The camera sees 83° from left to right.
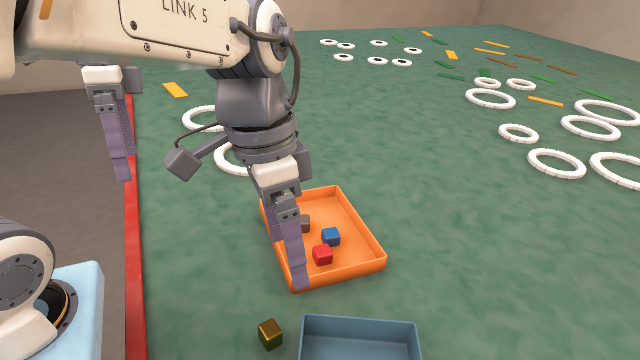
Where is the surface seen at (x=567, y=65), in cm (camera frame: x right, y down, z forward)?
(148.4, -68.7, 215.9)

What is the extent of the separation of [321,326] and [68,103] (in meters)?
3.371

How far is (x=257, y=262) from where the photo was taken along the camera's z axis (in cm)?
72.9

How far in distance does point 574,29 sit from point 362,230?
4.164 meters

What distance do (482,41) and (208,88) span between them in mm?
2033

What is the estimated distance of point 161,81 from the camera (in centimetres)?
153.0

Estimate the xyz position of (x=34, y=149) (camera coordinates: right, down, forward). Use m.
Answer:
(-1.916, -0.205, 2.416)

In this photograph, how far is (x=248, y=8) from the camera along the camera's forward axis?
0.268m

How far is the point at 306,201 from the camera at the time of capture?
894 millimetres

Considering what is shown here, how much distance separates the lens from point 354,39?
7.793ft

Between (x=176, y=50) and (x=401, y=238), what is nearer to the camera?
(x=176, y=50)

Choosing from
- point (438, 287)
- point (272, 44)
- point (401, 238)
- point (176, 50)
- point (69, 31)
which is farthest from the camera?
point (401, 238)

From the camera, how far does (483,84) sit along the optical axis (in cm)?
171.6

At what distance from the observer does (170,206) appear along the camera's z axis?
0.857m

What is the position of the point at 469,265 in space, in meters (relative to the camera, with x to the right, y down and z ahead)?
(0.315, 0.180, 0.758)

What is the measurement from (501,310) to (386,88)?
1165mm

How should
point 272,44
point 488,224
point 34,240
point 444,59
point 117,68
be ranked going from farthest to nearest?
point 444,59
point 488,224
point 117,68
point 34,240
point 272,44

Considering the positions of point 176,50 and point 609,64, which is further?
point 609,64

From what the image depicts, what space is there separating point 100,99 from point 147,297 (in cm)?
37.6

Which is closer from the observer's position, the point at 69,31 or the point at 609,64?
the point at 69,31

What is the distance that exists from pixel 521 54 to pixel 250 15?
98.93 inches

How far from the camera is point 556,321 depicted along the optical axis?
0.656 m

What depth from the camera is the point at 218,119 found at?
320 millimetres
